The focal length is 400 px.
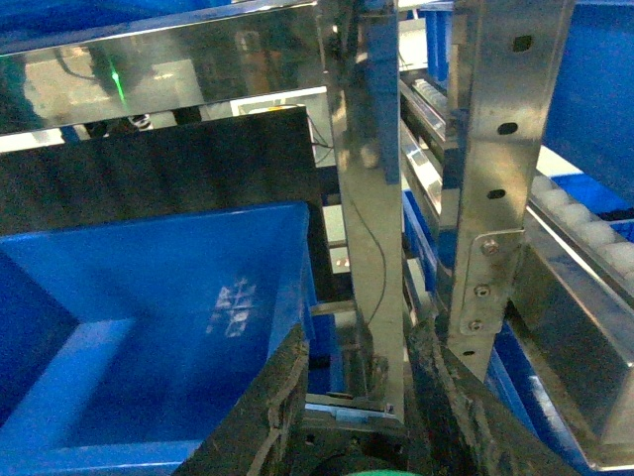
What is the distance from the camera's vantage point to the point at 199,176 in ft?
1.703

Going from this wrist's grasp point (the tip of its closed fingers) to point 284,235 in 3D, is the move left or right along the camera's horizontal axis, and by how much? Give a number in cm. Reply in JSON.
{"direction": "left", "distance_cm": 5.8}

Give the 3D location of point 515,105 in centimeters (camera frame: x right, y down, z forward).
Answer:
(11.8, -8.5, 24.0)

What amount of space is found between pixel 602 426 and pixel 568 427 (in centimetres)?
2.4

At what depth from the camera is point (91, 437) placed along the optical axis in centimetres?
47.0

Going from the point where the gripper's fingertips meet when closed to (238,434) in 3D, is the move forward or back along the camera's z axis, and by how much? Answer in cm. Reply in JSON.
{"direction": "back", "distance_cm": 3.5}

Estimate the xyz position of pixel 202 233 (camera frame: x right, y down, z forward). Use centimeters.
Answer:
(-16.0, -1.7, 53.9)

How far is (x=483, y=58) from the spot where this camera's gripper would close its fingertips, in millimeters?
197

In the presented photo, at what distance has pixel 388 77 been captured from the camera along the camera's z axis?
0.660 ft

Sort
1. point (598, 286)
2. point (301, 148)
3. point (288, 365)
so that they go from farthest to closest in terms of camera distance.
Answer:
point (301, 148)
point (598, 286)
point (288, 365)

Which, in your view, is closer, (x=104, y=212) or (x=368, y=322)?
(x=368, y=322)

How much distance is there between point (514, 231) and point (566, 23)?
0.141 meters

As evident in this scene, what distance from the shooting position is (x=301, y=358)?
88 mm

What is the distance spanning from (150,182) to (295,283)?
0.271m

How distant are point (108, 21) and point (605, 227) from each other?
0.411m

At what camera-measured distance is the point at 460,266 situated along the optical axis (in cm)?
32.4

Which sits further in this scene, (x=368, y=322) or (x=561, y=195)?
(x=561, y=195)

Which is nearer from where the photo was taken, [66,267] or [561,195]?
[561,195]

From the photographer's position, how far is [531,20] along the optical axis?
0.209 m

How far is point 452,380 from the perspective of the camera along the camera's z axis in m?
0.077

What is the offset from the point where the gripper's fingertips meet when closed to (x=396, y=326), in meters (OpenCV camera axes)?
(0.053, 0.044, 0.227)

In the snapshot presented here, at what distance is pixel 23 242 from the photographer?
22.01 inches

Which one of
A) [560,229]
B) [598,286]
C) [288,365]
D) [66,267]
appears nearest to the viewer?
[288,365]

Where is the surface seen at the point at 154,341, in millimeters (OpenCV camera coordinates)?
(-246, 140, 585)

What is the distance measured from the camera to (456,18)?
23.5 centimetres

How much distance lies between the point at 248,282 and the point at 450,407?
52.4 centimetres

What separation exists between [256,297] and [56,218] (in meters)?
0.301
